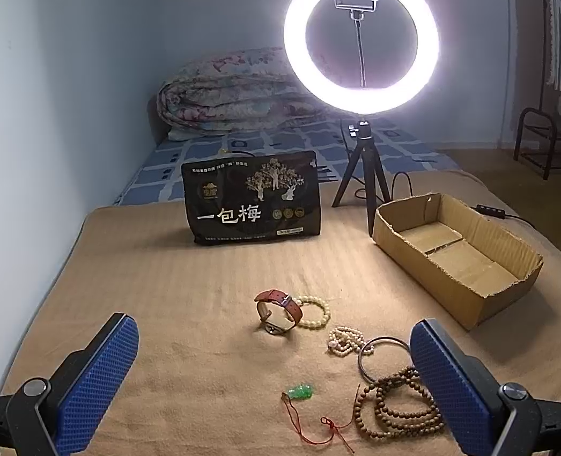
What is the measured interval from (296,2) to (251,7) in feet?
4.18

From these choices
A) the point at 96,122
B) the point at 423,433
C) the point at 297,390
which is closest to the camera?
the point at 423,433

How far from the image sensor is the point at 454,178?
79.2 cm

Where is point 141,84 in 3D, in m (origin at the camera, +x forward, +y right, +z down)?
(1.098, -0.526, -0.548)

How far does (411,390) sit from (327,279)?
0.719 feet

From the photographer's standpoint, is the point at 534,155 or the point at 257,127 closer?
the point at 257,127

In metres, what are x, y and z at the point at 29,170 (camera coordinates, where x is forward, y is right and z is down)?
(0.467, -0.453, -0.103)

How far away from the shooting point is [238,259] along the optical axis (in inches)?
21.79

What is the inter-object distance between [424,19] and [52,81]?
722 mm

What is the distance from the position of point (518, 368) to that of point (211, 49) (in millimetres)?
1772

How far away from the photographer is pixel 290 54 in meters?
0.48

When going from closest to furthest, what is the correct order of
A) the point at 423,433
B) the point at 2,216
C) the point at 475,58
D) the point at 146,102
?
1. the point at 423,433
2. the point at 2,216
3. the point at 146,102
4. the point at 475,58

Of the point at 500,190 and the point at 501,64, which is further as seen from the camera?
the point at 501,64

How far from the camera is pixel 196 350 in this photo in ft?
1.28

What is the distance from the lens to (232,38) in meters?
1.50

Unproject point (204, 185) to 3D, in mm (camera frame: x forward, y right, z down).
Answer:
(563, -132, -73)

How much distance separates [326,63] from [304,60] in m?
0.04

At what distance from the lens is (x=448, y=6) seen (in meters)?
1.48

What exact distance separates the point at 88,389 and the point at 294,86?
1311mm

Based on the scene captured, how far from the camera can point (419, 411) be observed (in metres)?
0.29

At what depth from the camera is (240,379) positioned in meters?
0.35

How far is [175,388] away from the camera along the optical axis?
0.34 m

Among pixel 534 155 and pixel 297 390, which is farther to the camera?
pixel 534 155
